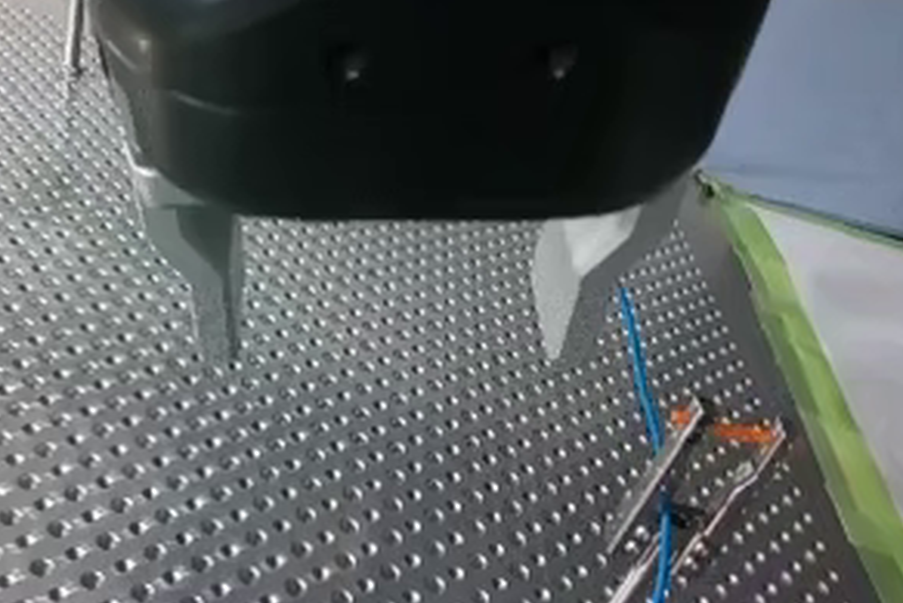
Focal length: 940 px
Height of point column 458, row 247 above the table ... 0.000 meters
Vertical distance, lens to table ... 0.314 meters
